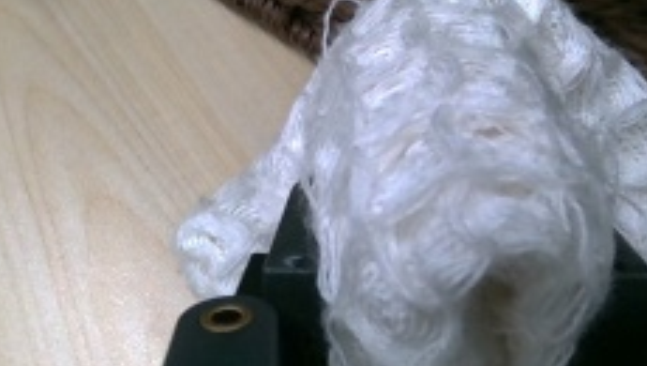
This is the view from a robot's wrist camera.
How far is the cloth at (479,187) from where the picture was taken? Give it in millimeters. 63
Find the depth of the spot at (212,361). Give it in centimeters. 6.3
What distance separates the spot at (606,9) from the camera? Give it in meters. 0.085
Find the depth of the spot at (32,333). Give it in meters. 0.139
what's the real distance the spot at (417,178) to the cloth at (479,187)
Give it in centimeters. 0.7
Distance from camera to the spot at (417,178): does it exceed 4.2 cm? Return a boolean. True
